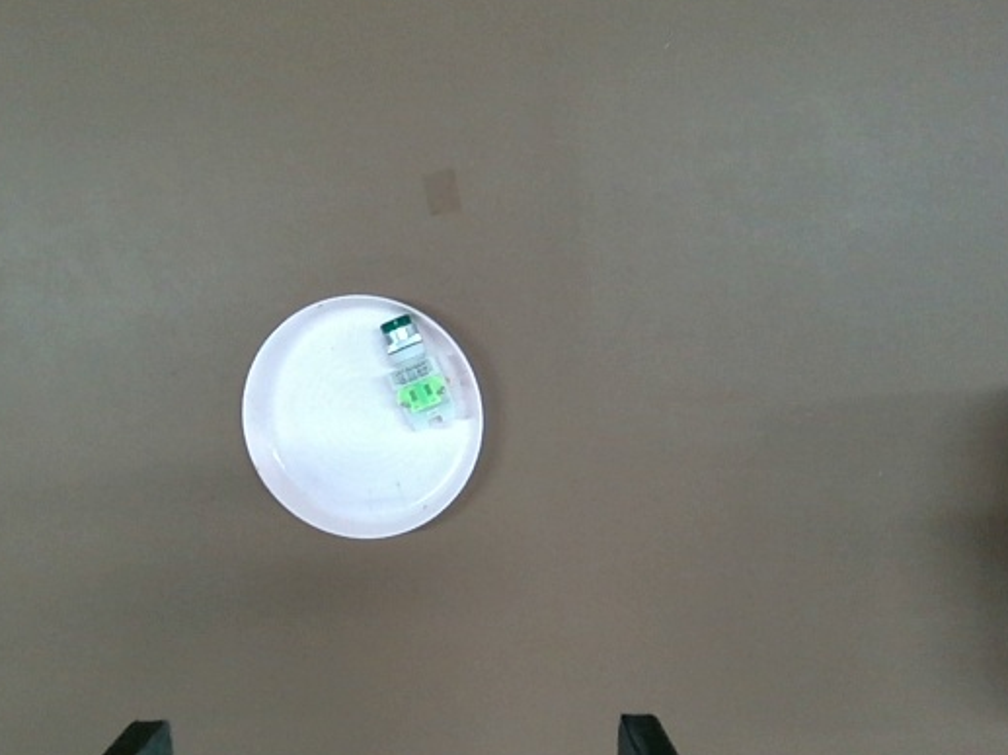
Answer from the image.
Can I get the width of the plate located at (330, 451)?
Roughly 7.3 in

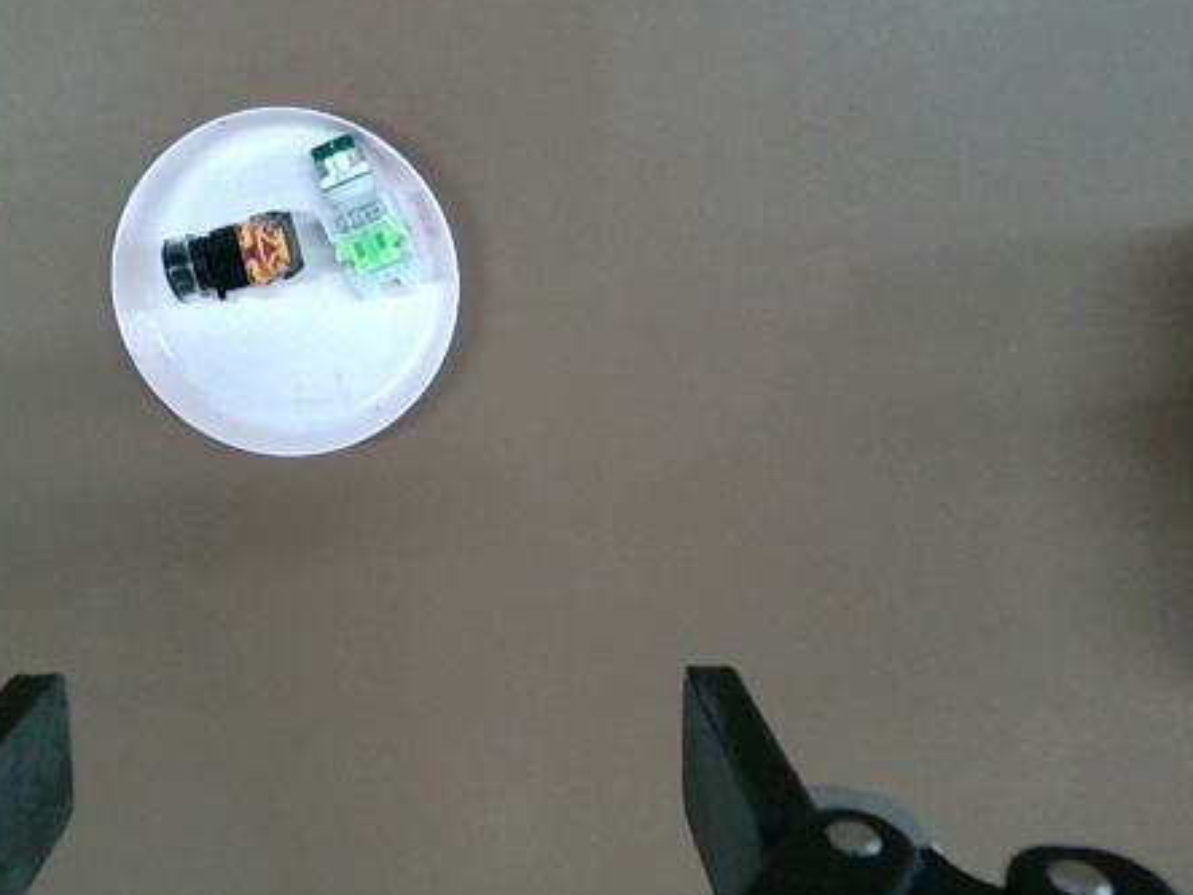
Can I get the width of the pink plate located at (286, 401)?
Roughly 7.4 in

